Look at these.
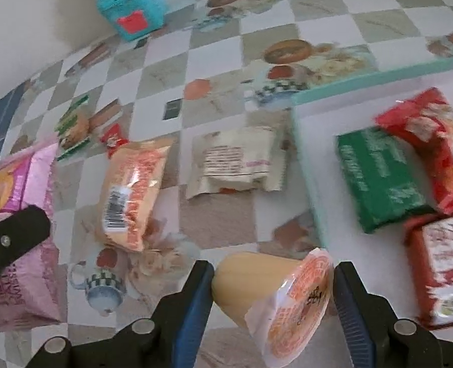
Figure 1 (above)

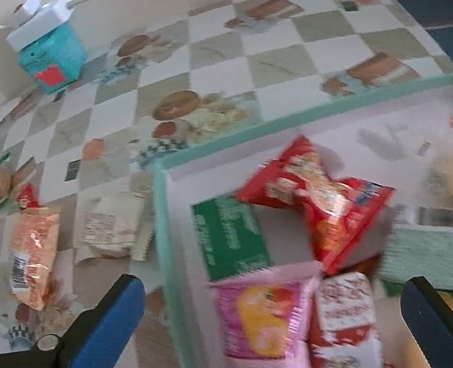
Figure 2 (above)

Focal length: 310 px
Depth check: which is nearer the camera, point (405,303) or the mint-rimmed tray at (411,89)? point (405,303)
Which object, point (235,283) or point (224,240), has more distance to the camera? point (224,240)
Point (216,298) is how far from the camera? 6.4 inches
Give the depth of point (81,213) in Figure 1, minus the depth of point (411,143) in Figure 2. 3.3 inches
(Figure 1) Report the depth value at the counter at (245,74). 12.0 inches
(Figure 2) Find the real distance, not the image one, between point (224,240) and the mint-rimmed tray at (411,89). 7.9 inches
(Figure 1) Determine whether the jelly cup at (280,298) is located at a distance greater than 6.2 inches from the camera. no
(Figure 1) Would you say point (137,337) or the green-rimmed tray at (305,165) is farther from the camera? the green-rimmed tray at (305,165)
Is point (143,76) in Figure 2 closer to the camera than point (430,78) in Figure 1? no
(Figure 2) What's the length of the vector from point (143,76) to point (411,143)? 12.1 inches
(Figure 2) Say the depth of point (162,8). 16.2 inches
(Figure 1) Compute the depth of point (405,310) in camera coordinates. 6.5 inches
